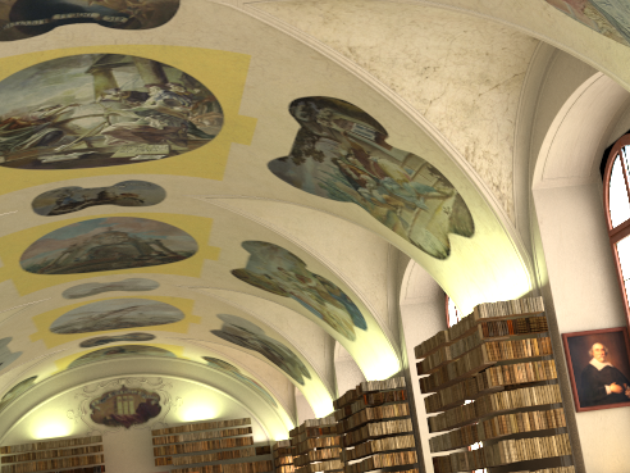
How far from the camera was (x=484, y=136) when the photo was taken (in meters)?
14.8

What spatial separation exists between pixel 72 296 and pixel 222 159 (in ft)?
36.3

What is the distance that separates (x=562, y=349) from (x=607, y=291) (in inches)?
39.0

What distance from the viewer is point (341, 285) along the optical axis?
22.7m

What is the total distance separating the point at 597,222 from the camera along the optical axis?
1506 cm

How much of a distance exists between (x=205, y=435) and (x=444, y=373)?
75.0 feet

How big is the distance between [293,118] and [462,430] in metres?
4.93

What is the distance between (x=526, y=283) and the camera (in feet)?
50.2

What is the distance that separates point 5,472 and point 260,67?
26.1 meters

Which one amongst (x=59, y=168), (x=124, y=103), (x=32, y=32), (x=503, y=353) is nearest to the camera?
(x=32, y=32)

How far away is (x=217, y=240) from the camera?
23.3 meters

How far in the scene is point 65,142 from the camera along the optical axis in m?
17.3

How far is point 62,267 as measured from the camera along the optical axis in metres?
24.9

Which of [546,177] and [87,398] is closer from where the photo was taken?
[546,177]

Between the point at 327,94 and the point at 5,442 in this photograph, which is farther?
the point at 5,442

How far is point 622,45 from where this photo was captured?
34.9ft

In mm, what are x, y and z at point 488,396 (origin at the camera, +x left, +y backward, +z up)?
(-2195, -14587, -2036)

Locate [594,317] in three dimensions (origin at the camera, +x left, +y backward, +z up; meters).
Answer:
(-3.55, -14.72, -1.03)

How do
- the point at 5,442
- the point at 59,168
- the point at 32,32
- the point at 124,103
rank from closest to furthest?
the point at 32,32, the point at 124,103, the point at 59,168, the point at 5,442

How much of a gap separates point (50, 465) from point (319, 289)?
17.2 m

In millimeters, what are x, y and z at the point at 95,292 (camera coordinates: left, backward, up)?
(5525, -28258, -1419)

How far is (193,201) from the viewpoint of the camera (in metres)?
20.8

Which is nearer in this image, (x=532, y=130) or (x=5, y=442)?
(x=532, y=130)
